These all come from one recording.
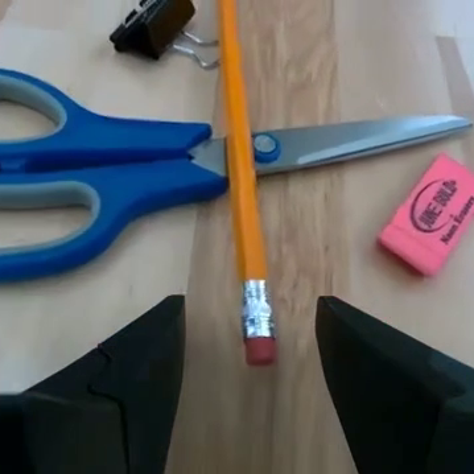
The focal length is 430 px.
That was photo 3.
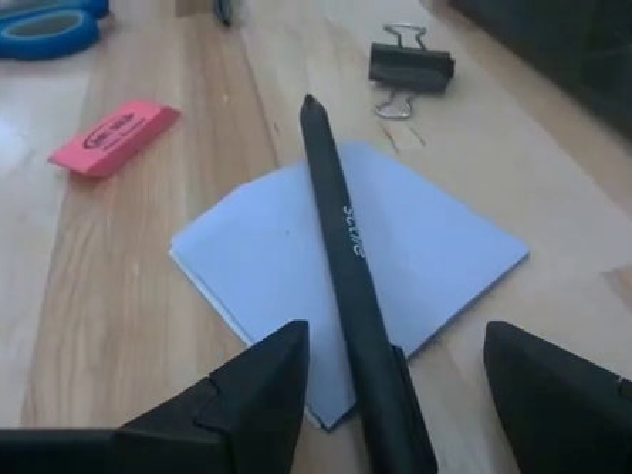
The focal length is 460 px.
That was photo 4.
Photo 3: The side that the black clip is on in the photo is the left.
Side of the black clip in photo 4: right.
